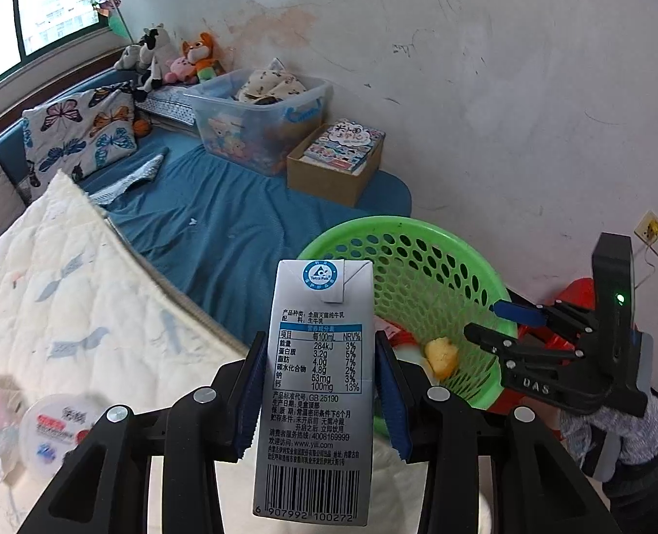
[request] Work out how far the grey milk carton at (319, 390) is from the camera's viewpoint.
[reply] 4.0 inches
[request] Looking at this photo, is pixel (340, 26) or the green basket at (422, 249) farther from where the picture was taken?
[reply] pixel (340, 26)
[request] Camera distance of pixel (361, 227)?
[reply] 14.8 inches
